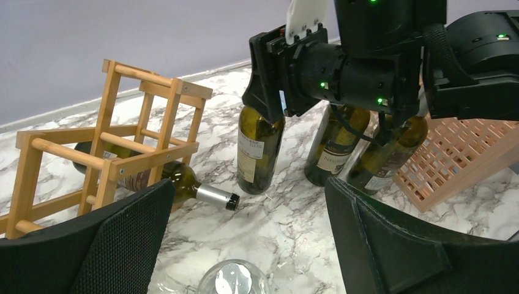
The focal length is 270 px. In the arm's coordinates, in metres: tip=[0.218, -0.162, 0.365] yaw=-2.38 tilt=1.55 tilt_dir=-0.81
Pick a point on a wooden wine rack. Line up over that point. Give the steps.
Wooden wine rack: pixel (37, 142)
Where the gripper would land: below the picture
Offset right in the picture ≈ -0.238 m
Offset up in the picture ≈ 0.118 m
Picture right, in the arm's axes = (cos(yaw), sin(yaw)) = (cos(-2.38), sin(-2.38)) = (-0.724, -0.690)
Picture up, in the arm's axes = (-sin(yaw), cos(yaw)) = (0.690, -0.724)
Move = offset right * picture right + offset up * picture up = -0.238 * (-0.724, -0.690) + 0.118 * (0.690, -0.724) = (0.254, 0.079) m
Target = tip + move = (0.218, -0.162) + (0.254, 0.079) = (0.472, -0.083) m
Distance to move = sqrt(0.254^2 + 0.079^2) = 0.266 m
Lined up already (within 0.02 m)? 0.266 >= 0.02, so no
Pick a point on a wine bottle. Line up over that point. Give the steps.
Wine bottle: pixel (260, 135)
Where the gripper would land: below the picture
Offset right in the picture ≈ 0.022 m
Offset up in the picture ≈ 0.192 m
Picture right, in the arm's axes = (cos(yaw), sin(yaw)) = (cos(-2.38), sin(-2.38)) = (-0.724, -0.690)
Picture up, in the arm's axes = (-sin(yaw), cos(yaw)) = (0.690, -0.724)
Move = offset right * picture right + offset up * picture up = 0.022 * (-0.724, -0.690) + 0.192 * (0.690, -0.724) = (0.117, -0.154) m
Target = tip + move = (0.218, -0.162) + (0.117, -0.154) = (0.335, -0.316) m
Distance to move = sqrt(0.117^2 + (-0.154)^2) = 0.193 m
Lined up already (within 0.02 m)? 0.193 >= 0.02, so no
